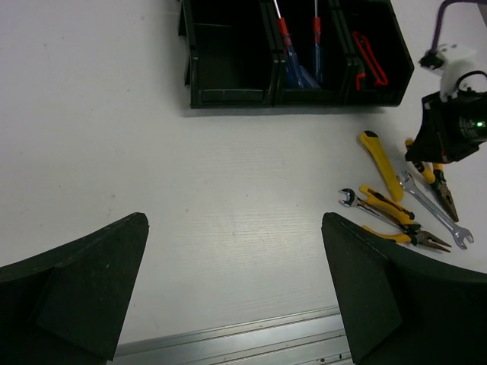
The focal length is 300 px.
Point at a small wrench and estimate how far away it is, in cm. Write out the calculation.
Location: (460, 233)
Edge pixels: (401, 175), (464, 239)
Apparent size = √((464 - 401)² + (239 - 175)²) = 90 px
True size ≈ 15.1 cm
Distance from the camera = focal length × true size / apparent size = 300 × 15.1 / 90 = 50.3 cm
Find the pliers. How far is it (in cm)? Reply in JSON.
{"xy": [386, 209], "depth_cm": 45.8}
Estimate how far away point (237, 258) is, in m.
0.384
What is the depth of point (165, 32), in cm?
45.2
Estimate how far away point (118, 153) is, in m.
0.381
